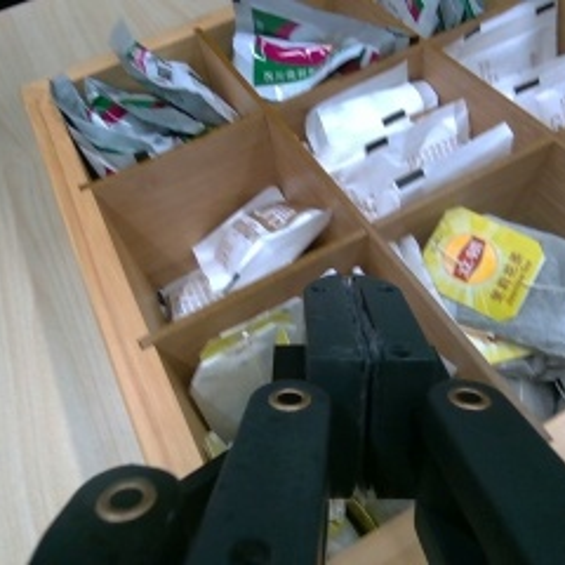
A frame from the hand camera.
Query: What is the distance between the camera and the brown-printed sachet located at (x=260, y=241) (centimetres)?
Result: 16.9
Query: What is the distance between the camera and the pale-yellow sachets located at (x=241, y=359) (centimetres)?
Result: 14.1
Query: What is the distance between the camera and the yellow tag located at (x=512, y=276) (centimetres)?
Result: 15.0
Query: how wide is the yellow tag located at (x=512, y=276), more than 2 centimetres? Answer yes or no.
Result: yes
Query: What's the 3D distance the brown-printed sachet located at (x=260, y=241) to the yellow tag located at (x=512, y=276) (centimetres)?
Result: 7.9
